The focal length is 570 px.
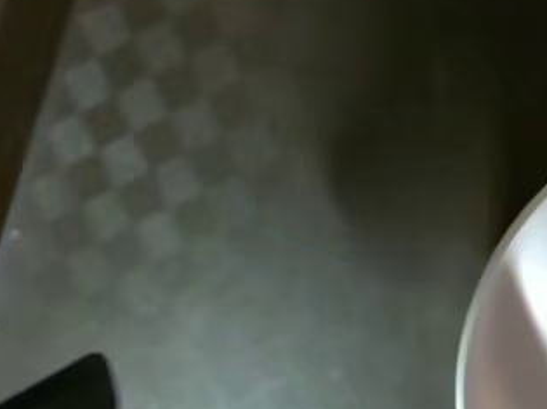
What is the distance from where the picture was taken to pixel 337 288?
16.7 centimetres

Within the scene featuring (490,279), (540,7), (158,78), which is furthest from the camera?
(158,78)

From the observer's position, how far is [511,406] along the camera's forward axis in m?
0.137

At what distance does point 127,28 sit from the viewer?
0.174 metres

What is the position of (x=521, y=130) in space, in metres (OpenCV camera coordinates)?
(0.070, -0.021, 0.151)

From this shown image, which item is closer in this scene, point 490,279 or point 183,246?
point 490,279

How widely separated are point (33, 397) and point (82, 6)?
127mm

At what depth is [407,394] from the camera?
0.541 feet

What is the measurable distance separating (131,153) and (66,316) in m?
0.055

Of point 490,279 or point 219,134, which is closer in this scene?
point 490,279

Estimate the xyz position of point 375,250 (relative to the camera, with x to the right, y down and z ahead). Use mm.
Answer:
(30, 13, 163)

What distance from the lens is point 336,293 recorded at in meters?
0.167

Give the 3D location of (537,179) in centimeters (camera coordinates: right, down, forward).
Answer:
(7.5, -0.7, 15.1)

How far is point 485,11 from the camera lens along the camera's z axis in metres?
0.150

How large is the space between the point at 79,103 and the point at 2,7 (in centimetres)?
3.7

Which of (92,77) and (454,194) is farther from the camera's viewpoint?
(92,77)

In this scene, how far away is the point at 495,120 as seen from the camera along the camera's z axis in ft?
0.500

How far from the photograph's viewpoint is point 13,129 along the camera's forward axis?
0.184 meters

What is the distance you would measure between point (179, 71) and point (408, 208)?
79mm

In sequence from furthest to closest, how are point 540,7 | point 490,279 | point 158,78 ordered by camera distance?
point 158,78, point 540,7, point 490,279

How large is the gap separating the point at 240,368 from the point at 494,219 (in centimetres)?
8.8

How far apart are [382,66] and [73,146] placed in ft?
0.316

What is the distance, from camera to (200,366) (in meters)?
0.178
